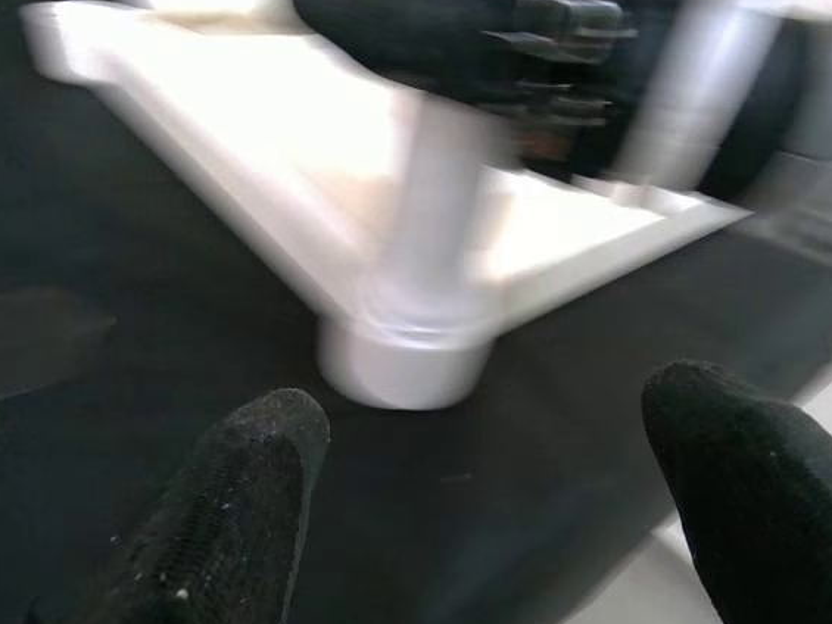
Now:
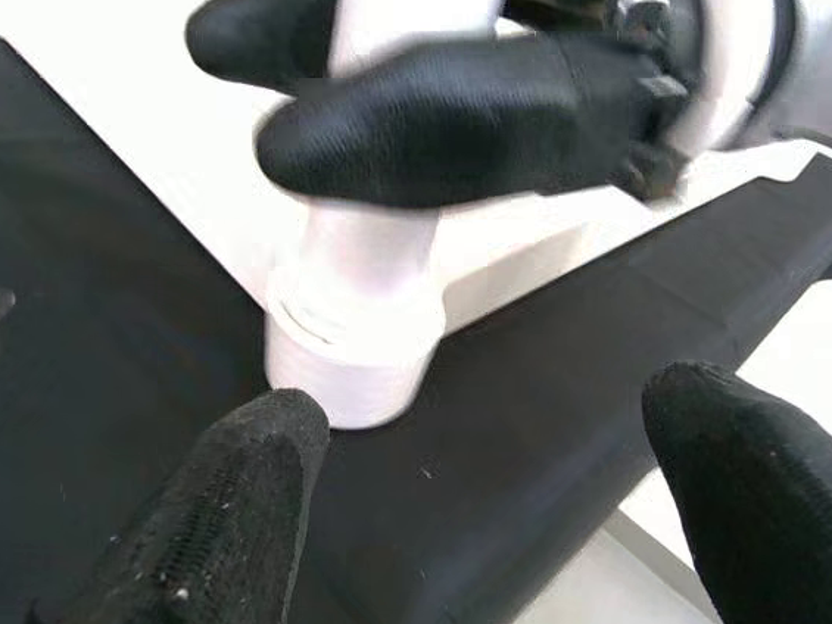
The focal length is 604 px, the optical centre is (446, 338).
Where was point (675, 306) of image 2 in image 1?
[711, 317]
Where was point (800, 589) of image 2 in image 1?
on the gripper
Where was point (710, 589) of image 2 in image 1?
on the gripper
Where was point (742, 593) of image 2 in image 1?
on the gripper
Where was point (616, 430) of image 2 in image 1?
hidden
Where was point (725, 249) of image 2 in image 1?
[760, 260]
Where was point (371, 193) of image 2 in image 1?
moved
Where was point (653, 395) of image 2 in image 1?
on the gripper
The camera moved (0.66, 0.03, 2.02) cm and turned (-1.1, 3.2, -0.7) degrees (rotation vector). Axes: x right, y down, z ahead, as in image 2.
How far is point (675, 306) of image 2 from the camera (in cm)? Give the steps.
In image 1: (711, 317)
Lens distortion: small
Without the rotation = (711, 317) rotated by (1.1, -3.2, 0.7) degrees = (672, 309)
Parallax in x = 672 - 675 = -3 px, too small to triangulate
Depth by eye ~ 33.8 cm
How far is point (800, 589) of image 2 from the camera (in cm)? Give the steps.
In image 1: it moves with the camera, so can't triangulate
Depth by eye ~ 6.4 cm
